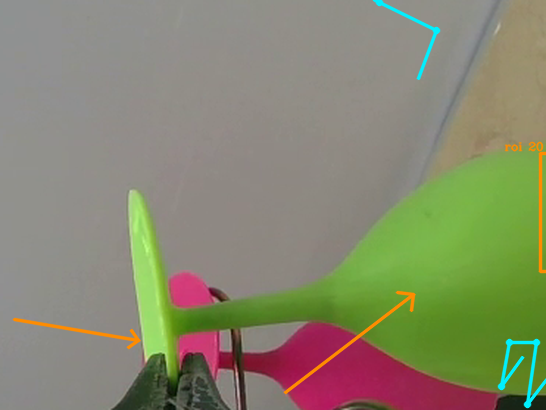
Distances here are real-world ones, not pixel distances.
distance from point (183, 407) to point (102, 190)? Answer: 15.9 inches
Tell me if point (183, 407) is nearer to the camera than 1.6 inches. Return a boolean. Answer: false
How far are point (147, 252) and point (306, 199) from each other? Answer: 17.2 inches
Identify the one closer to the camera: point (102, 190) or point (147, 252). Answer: point (147, 252)
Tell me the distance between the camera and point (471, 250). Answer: 6.3 inches
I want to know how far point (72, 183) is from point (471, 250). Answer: 14.8 inches
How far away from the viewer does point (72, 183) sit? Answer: 18.3 inches
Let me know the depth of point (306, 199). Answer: 22.7 inches
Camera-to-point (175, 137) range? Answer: 19.5 inches
